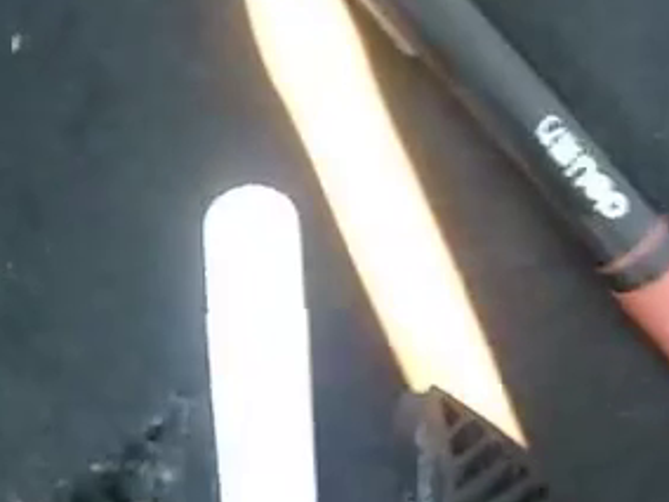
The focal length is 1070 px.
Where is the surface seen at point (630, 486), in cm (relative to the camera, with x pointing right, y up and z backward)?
(4.1, -3.3, -14.9)

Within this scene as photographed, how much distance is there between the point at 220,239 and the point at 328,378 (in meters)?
0.03

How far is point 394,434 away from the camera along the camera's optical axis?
0.14 meters

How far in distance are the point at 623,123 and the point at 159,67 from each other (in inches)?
2.29

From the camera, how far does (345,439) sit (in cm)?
14.3

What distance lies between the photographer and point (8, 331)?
13.5 cm

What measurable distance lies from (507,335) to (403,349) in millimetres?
15

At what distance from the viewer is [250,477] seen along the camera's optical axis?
0.402 feet

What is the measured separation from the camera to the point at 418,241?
13.3cm

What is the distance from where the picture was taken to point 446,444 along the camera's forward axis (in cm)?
11.7

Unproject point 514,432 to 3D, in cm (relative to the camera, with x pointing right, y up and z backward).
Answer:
(2.4, -2.4, -14.1)

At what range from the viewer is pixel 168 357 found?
138 mm

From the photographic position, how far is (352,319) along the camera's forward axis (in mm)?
139

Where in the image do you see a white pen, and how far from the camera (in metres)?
(262, 333), 0.123 metres

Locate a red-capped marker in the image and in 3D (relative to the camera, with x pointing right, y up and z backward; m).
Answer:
(502, 97), at (0.020, 0.018, -0.131)

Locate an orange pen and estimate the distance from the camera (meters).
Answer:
[349, 180], 0.130 meters

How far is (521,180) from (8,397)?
72 mm
